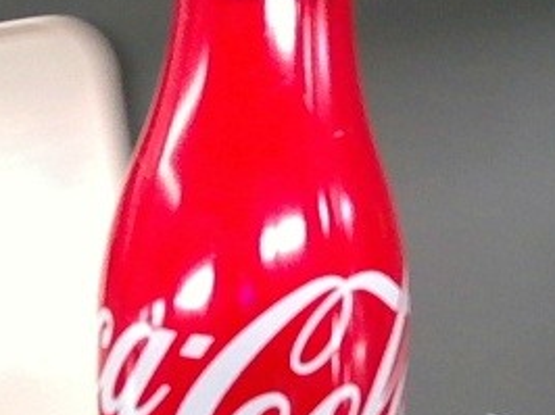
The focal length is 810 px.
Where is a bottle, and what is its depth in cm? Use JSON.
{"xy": [255, 270], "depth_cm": 10.4}
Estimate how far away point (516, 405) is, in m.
0.443
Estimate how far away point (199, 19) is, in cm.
11.1
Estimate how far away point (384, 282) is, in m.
0.114
